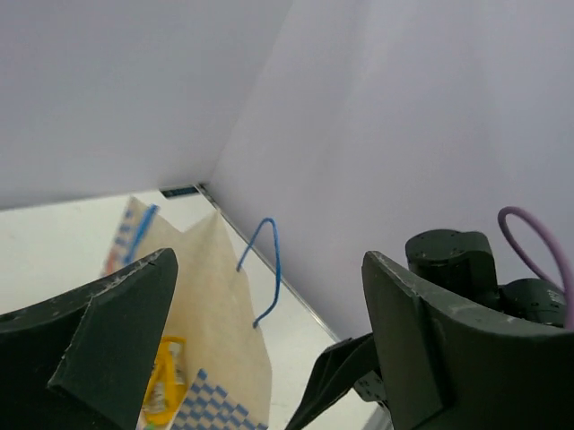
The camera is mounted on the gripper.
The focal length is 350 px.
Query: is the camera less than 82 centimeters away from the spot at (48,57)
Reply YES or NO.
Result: YES
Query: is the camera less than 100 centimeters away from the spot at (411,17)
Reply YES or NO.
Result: YES
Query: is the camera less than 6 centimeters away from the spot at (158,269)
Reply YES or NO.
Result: NO
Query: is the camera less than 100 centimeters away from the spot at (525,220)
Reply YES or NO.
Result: YES
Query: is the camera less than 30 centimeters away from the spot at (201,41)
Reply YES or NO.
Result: NO
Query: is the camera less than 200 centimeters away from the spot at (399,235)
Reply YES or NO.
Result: YES
